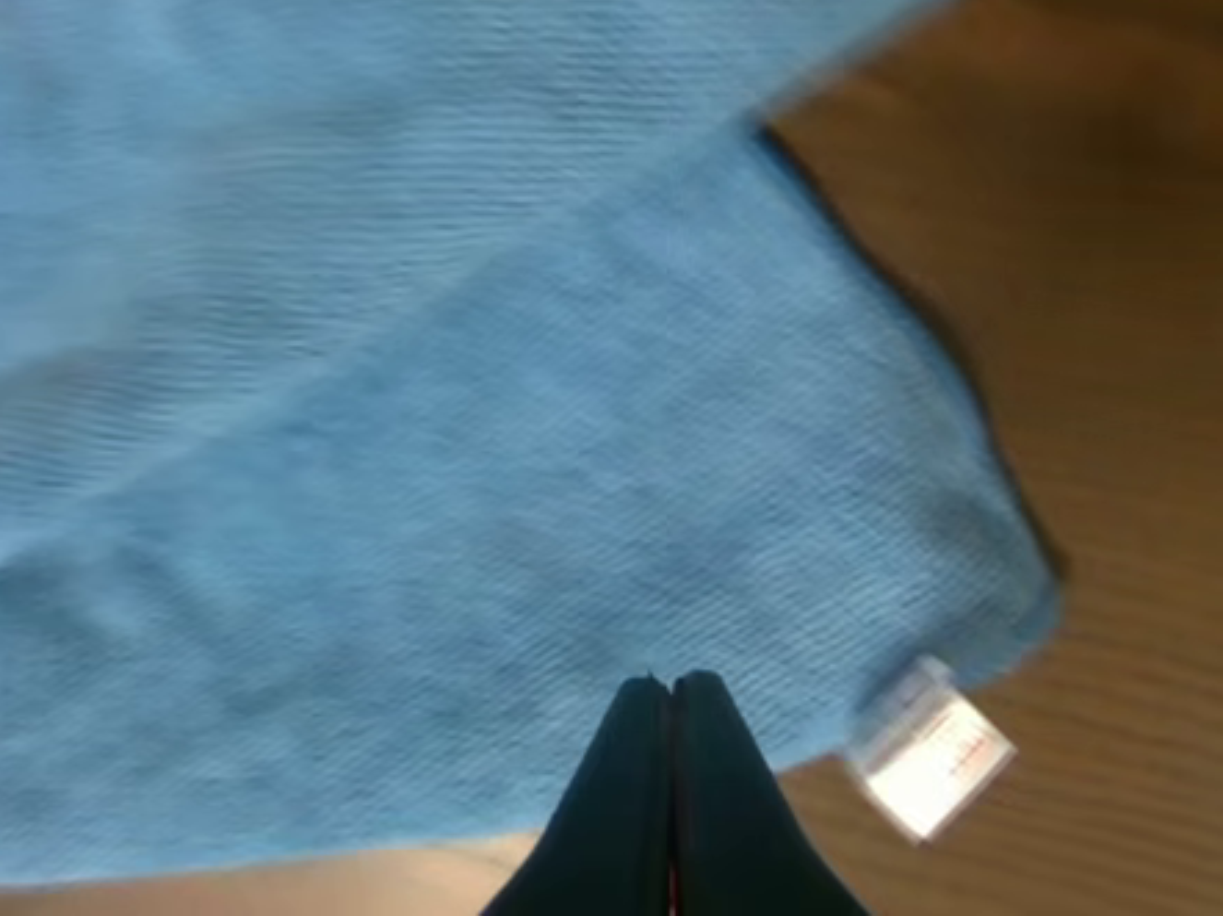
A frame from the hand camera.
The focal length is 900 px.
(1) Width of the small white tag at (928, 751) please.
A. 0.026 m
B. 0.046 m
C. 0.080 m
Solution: A.
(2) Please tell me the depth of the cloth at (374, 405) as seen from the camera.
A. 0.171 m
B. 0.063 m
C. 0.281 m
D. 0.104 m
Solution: A.
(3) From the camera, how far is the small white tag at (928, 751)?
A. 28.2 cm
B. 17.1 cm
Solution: B.
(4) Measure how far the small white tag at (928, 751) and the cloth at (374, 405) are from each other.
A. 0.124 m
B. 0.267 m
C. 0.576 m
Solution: A.
